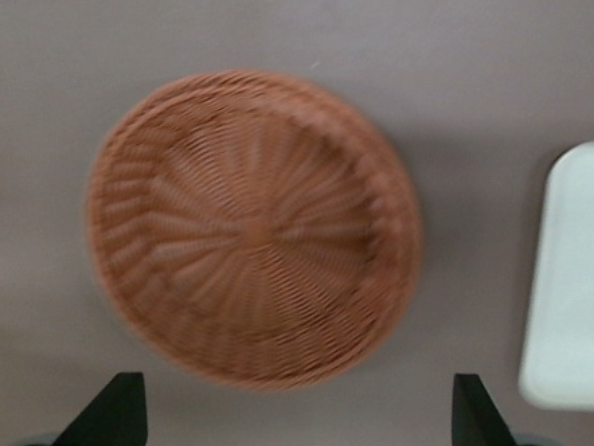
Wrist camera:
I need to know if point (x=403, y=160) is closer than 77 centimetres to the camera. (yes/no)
Yes
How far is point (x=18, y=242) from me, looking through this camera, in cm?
About 55 centimetres
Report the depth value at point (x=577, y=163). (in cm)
About 44 centimetres
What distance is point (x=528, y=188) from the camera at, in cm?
About 45 centimetres
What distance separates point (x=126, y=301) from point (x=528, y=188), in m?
About 0.38 metres
